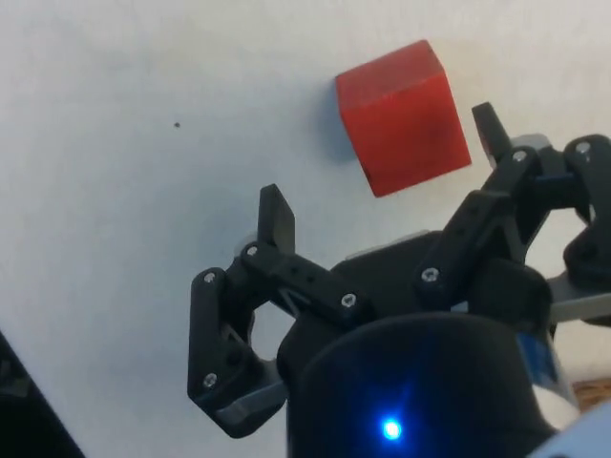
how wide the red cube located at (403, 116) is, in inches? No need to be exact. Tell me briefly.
Width-wise, the red cube located at (403, 116) comes in at 2 inches.
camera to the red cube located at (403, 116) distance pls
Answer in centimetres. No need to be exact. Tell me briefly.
The estimated depth of the red cube located at (403, 116) from the camera is 26 centimetres.
